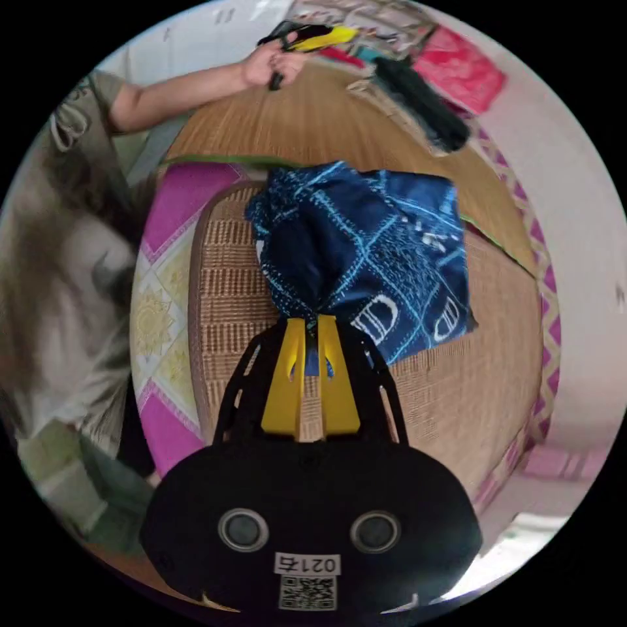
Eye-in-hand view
<question>Roughly how far is the spot at (x=413, y=421) from the spot at (x=312, y=427) in the actual scene in cm? Reply in plain English.</question>
<answer>Roughly 16.4 centimetres in a straight line.</answer>
<question>Is the spot at (x=312, y=427) or the spot at (x=416, y=418) the nearer one? Reply in plain English.</question>
<answer>Pretty sure it's the spot at (x=312, y=427).</answer>
<question>Next, the distance between the spot at (x=406, y=399) and the spot at (x=426, y=386). Give it in cm. Reply in plain English.</question>
<answer>4.5 centimetres</answer>
<question>Not the pixel distance, the real one: how far is the spot at (x=416, y=418) from the spot at (x=418, y=428) in cm? Reply in plain English.</question>
<answer>Best guess: 2.2 centimetres.</answer>
<question>Depth of the spot at (x=418, y=428) from the viewer in cm? Reply in plain English.</question>
<answer>Roughly 24.4 centimetres from the viewpoint.</answer>
<question>How much distance separates the camera from the spot at (x=426, y=386) in cm? Reply in plain English.</question>
<answer>25.1 centimetres.</answer>
